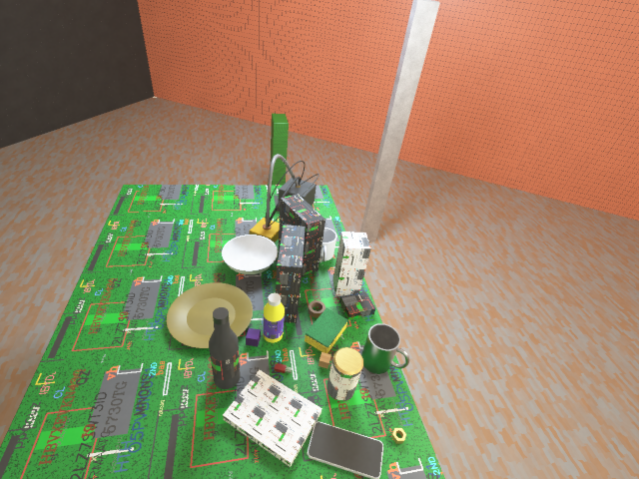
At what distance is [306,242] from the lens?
1.016 m

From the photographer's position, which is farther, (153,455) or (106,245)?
(106,245)

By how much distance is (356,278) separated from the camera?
1.018 metres

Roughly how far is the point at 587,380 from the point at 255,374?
79.36 inches

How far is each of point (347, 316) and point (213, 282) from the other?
403 millimetres

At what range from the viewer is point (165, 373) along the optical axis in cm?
80.8

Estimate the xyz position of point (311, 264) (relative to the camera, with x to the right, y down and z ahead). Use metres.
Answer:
(-0.027, 0.080, 1.092)

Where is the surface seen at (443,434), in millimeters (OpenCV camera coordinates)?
(571, 896, 1603)

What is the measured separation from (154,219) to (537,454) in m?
1.923

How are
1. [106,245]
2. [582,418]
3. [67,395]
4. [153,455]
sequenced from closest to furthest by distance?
1. [153,455]
2. [67,395]
3. [106,245]
4. [582,418]

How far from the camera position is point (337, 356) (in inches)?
29.67

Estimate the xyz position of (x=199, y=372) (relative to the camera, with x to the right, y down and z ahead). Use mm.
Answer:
(-282, 313, 819)

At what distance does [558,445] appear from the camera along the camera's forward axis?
1622 millimetres

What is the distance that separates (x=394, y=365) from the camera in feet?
2.827

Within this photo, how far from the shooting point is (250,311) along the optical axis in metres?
0.954

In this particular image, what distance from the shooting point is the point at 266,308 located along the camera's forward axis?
33.39 inches

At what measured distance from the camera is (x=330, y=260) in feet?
3.868

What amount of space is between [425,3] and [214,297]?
5.666ft

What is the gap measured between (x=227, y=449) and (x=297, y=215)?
0.594 m

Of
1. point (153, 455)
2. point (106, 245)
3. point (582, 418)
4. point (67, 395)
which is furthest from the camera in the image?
point (582, 418)

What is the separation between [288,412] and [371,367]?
23.2 cm

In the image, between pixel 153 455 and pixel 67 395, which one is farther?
pixel 67 395

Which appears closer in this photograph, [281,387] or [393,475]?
[393,475]
